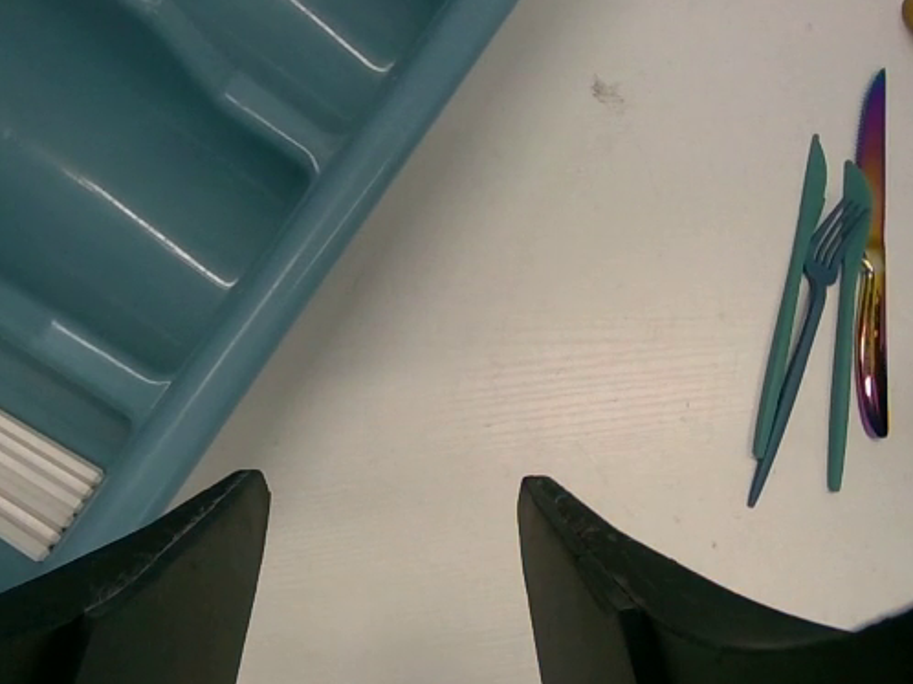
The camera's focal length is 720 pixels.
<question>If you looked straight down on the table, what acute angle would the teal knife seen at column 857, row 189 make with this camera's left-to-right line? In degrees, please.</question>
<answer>82</answer>
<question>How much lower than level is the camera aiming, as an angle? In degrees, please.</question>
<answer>72</answer>
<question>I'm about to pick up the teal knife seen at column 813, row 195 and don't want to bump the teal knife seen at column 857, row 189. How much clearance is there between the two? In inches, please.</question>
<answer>0.5</answer>
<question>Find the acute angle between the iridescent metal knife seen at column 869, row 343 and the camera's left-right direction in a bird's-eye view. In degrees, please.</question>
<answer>87</answer>
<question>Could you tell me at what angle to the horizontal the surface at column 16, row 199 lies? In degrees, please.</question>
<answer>2</answer>
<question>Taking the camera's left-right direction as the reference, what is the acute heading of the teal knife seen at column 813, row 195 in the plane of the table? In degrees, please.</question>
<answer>74</answer>
